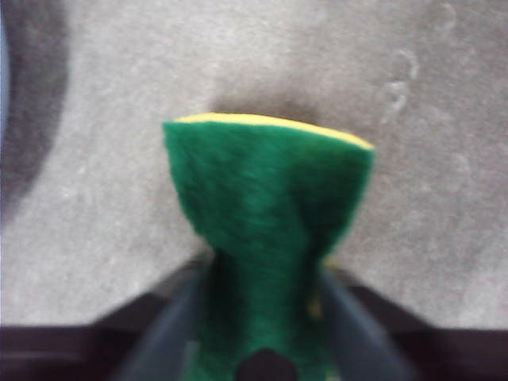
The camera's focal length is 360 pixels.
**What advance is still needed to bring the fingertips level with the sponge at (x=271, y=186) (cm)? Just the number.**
1.3

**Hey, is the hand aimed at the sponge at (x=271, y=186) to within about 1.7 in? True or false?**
True

